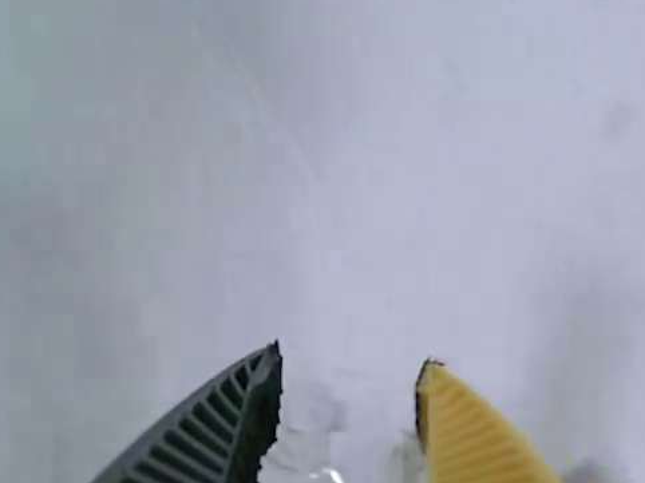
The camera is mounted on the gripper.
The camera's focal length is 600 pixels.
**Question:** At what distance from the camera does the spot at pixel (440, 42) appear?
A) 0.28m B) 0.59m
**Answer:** A) 0.28m

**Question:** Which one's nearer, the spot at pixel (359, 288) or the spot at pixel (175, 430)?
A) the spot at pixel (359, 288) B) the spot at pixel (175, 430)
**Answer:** B) the spot at pixel (175, 430)

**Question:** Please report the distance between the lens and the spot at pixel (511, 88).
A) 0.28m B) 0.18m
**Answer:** A) 0.28m

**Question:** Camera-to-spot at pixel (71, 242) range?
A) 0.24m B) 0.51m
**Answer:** A) 0.24m

